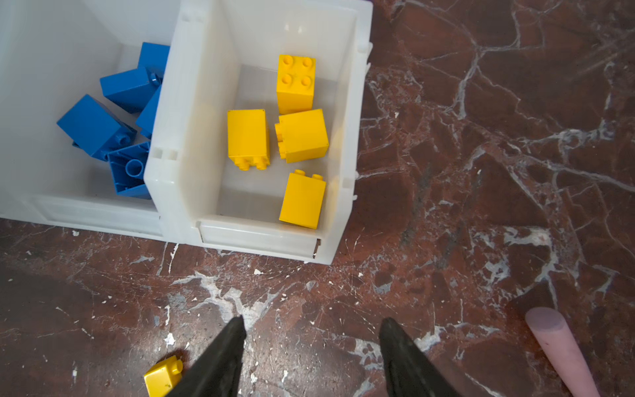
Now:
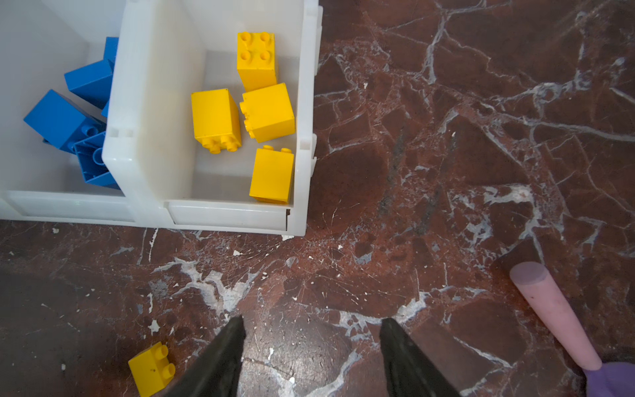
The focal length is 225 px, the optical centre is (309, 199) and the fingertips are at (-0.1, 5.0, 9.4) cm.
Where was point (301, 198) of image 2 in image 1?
[336, 232]
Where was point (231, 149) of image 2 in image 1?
[261, 167]
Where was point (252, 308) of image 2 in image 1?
[269, 329]
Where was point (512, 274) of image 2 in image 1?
[528, 318]
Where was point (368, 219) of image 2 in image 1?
[390, 249]
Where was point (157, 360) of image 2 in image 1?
[172, 375]
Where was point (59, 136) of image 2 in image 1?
[92, 143]
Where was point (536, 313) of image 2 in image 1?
[548, 358]
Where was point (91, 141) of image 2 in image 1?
[125, 152]
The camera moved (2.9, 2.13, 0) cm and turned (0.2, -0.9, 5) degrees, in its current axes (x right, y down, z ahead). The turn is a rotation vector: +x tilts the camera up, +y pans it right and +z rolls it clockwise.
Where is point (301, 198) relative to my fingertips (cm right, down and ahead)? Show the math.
In image 1: (336, 232)
Lens distortion: small
Without the rotation = (336, 232) rotated by (-0.2, 0.9, -5) degrees = (342, 230)
Disparity in x = 342 - 301 = 41 px
Pixels from centre = 342 - 309 = 33 px
Depth = (focal length * move right - pixels from centre * move ahead) / disparity = (225 * 2.9 - 33 * 0) / 41 = (652.5 - 0) / 41 = 652.5 / 41 = 15.9 cm
Right of the camera = (x - centre x) * depth / focal length = (301 - 309) * 15.9 / 225 = -0.6 cm
Down from the camera = (y - centre y) * depth / focal length = (198 - 199) * 15.9 / 225 = -0.1 cm
Offset = (right, down, depth) - fingertips = (-0.6, -0.1, 15.9) - (-0.1, 5.0, 9.4) = (-0.5, -5.1, 6.5) cm
If I closed now, would that point be between the fingertips? no
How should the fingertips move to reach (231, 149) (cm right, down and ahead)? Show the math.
In image 1: (261, 167)
Lens distortion: small
Without the rotation = (261, 167) rotated by (-0.2, 0.9, -5) degrees = (262, 172)
Disparity in x = 262 - 231 = 31 px
Pixels from centre = 262 - 309 = -47 px
Depth = (focal length * move right - pixels from centre * move ahead) / disparity = (225 * 2.9 - (-47) * 0) / 31 = (652.5 - 0) / 31 = 652.5 / 31 = 21.0 cm
Right of the camera ≈ -7.3 cm
Down from the camera ≈ -4.4 cm
Offset = (right, down, depth) - fingertips = (-7.3, -4.4, 21.0) - (-0.1, 5.0, 9.4) = (-7.2, -9.4, 11.6) cm
If I closed now, would that point be between the fingertips? no
